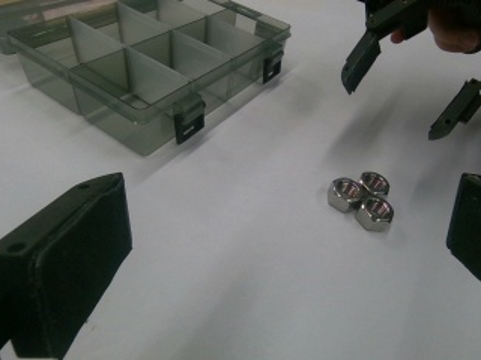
the steel nut at [375, 215] physical width (cm) = 2
